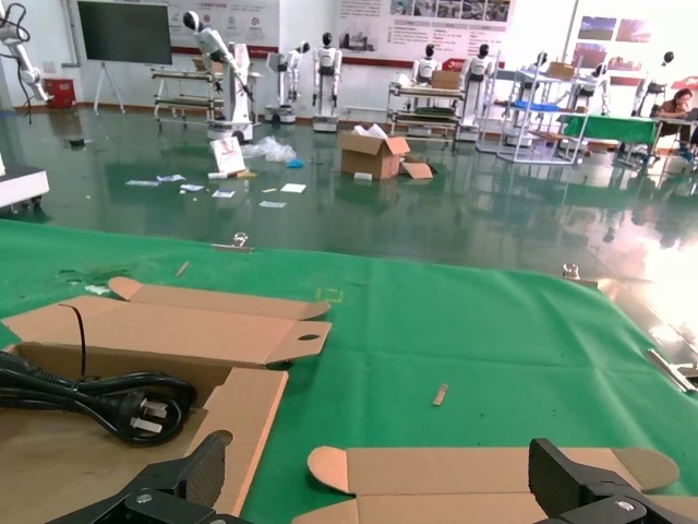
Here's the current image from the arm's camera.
**how about point (598, 149), is it farther than 3.8 meters from the camera**
Yes.

**Point (211, 123) is how far from the camera? I need it in m.**
4.82 meters.

**Point (280, 236) is less than 4.8 meters from camera, true?**
Yes.

**What's farther from the viewpoint: point (486, 209) or point (303, 240)?**
Point (486, 209).

